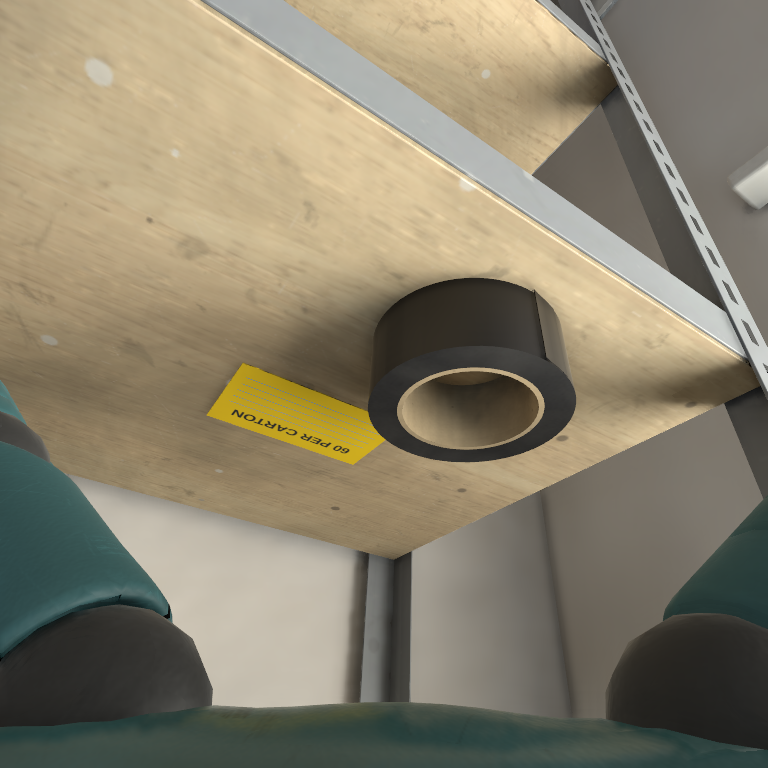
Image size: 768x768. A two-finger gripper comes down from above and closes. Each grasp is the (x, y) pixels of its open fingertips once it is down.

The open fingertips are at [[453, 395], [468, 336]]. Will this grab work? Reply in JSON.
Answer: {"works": false, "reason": "too_narrow"}

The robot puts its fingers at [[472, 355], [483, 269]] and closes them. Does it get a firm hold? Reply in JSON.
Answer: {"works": true}

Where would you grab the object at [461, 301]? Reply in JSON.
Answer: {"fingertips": [[346, 397], [447, 376]]}

